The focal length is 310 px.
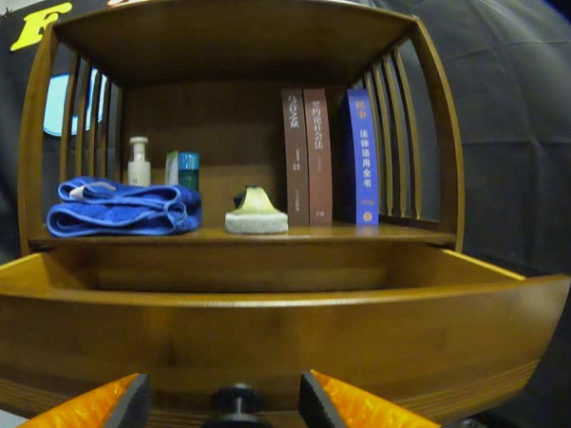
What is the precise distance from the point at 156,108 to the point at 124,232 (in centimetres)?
45.9

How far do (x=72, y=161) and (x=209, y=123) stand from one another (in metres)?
0.319

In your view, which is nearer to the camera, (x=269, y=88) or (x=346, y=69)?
(x=346, y=69)

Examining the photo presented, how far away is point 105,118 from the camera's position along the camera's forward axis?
52.0cm

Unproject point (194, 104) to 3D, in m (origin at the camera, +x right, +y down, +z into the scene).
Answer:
(-0.193, -0.292, 0.649)

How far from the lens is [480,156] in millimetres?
821

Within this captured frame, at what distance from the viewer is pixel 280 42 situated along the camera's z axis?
1.584 ft

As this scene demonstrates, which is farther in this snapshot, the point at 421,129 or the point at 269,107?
the point at 421,129

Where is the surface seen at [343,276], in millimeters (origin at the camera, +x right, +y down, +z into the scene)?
(84, 98, 427)

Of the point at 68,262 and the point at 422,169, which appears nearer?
the point at 68,262

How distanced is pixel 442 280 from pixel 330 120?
1.570ft

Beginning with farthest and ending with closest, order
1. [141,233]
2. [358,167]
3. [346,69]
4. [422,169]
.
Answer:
[422,169] > [346,69] > [358,167] > [141,233]

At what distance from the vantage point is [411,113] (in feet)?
1.481

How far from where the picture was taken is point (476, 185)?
2.740 feet

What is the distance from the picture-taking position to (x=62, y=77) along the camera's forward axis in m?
0.855

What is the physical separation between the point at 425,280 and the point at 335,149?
37.5cm

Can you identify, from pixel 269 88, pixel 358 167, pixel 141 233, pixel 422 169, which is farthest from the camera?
pixel 422 169

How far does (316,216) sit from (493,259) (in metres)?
0.631

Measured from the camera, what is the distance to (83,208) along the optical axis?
0.307 m

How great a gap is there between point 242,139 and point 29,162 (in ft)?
1.474

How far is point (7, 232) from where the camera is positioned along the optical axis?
2.610 ft

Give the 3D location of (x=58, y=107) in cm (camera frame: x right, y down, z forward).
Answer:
(-76.5, -48.1, 83.2)

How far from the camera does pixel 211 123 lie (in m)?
0.656
